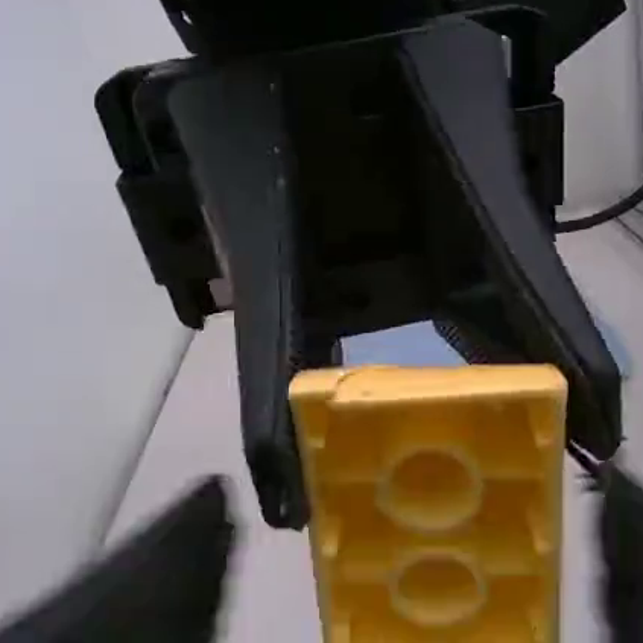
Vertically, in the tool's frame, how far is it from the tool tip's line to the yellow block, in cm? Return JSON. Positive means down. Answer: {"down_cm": -2.1}
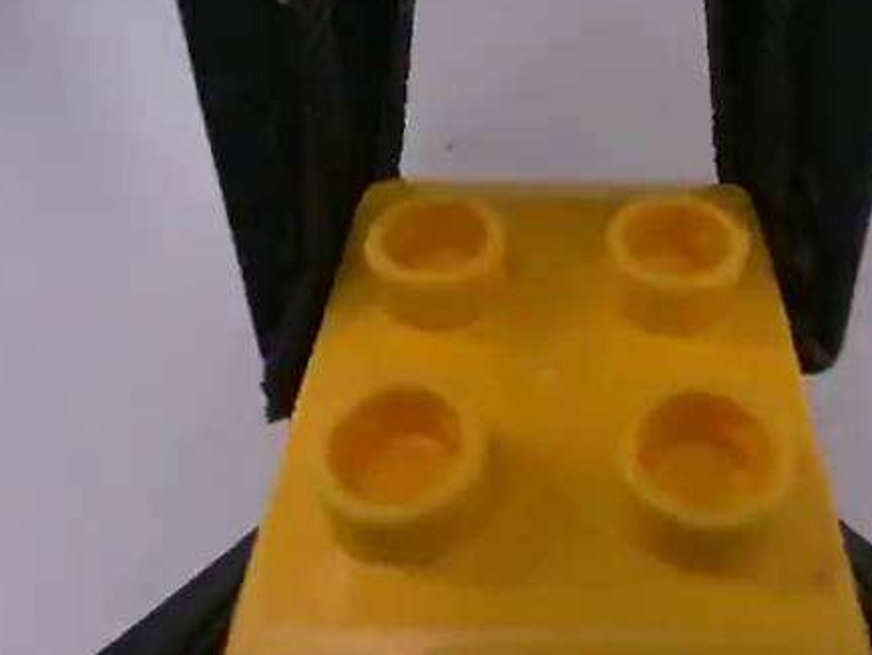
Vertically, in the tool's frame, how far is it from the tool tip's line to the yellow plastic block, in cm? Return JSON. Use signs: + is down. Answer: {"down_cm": -3.7}
